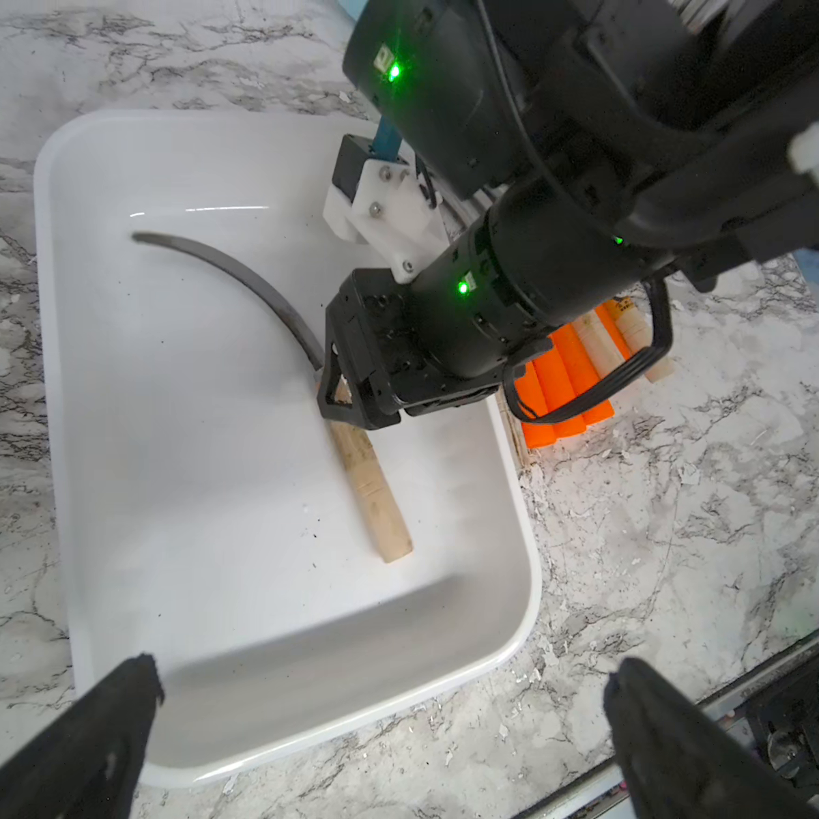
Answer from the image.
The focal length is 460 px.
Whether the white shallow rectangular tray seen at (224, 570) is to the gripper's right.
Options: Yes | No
No
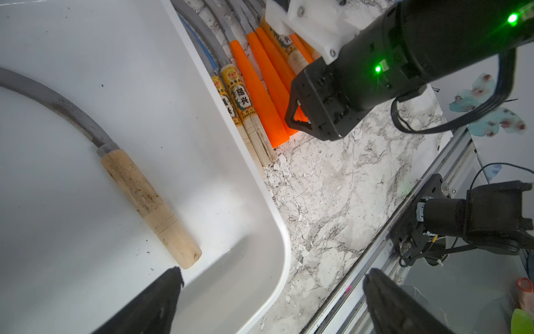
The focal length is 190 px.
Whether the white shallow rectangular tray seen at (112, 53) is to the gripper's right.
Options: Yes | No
No
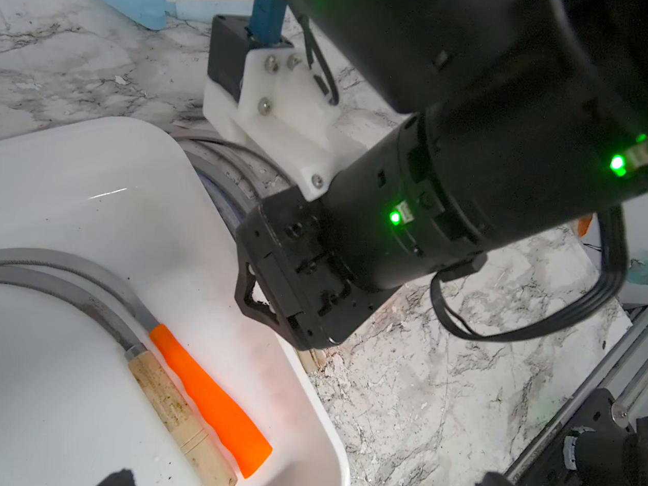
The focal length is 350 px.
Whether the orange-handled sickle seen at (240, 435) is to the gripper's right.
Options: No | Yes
No
